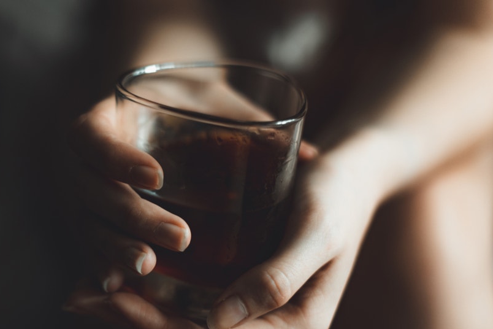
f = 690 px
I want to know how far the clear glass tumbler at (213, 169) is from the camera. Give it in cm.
27.2 centimeters
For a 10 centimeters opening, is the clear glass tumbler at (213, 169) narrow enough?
yes
